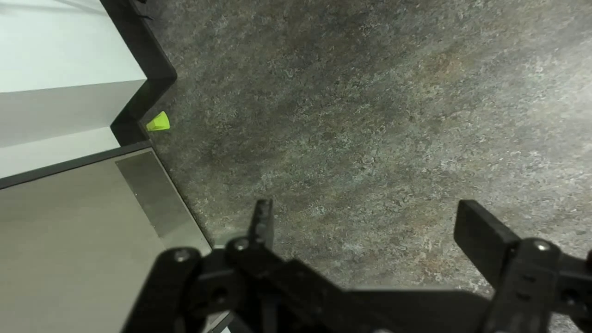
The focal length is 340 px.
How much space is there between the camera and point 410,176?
121.6 centimetres

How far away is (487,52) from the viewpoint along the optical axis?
99.7 centimetres

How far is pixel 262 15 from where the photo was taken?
1305 millimetres

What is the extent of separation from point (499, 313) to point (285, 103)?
1335mm

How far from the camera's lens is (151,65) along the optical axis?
60.26 inches

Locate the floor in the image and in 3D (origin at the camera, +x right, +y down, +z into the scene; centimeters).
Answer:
(347, 115), at (18.6, -19.1, 126.3)

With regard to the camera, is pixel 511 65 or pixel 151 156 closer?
pixel 511 65

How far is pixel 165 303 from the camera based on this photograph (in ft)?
0.288

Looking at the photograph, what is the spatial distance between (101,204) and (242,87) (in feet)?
2.607

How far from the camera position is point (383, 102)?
118.6 cm

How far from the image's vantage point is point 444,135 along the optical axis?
112.2cm

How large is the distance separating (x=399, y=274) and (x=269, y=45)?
1036 millimetres

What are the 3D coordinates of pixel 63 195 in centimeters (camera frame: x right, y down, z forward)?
(-94.9, 11.7, 137.8)

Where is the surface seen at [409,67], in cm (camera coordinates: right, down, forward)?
(36.9, -32.6, 111.3)

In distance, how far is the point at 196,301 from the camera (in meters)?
0.106

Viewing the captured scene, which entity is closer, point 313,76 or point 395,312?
point 395,312

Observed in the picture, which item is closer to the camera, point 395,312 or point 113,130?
point 395,312

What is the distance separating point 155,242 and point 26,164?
59.4cm
